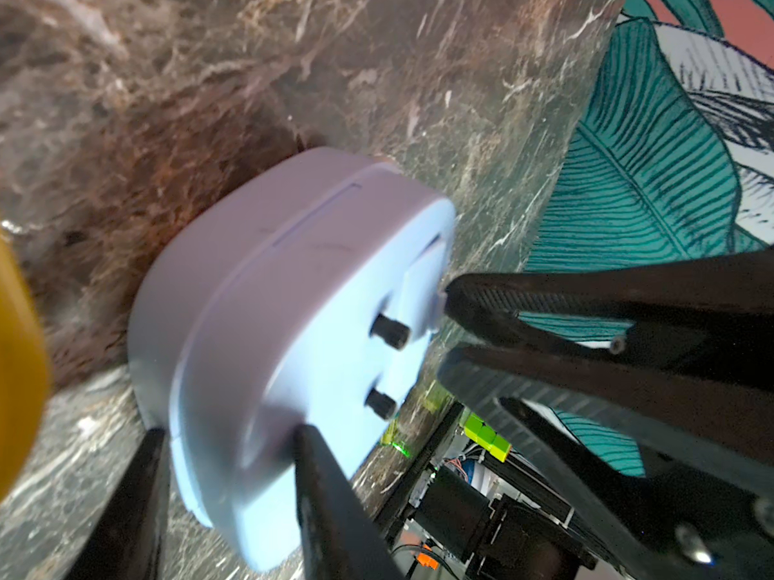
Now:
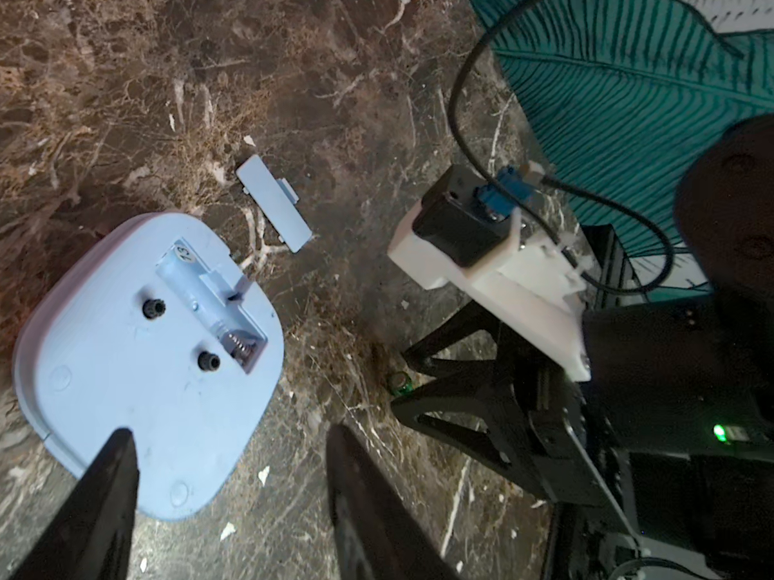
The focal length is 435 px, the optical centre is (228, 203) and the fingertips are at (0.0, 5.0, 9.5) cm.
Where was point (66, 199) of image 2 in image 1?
[297, 66]
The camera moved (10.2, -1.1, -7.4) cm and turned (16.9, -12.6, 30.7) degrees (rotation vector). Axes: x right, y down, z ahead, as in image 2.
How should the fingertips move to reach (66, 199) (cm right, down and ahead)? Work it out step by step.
Match in image 1: (297, 66)
Lens distortion: small
With the camera's turn undone = (297, 66) rotated by (-16.9, 12.6, -30.7) degrees = (342, 150)
Shift in x = 342 - 66 = 276 px
Pixels from centre = 342 - 228 = 114 px
Depth = (focal length × move right - pixels from centre × move ahead) / shift = (435 × 10.2 - 114 × (-7.4)) / 276 = (4437 - (-843.6)) / 276 = 5280.6 / 276 = 19.1 cm
Right of the camera = (x - centre x) × depth / focal length = (66 - 228) × 19.1 / 435 = -7.1 cm
Down from the camera = (y - centre y) × depth / focal length = (199 - 203) × 19.1 / 435 = -0.2 cm
From the fingertips = (right, down, depth) - fingertips = (-7.1, -0.2, 19.1) - (0.0, 5.0, 9.5) = (-7.1, -5.2, 9.6) cm
Between the fingers? no
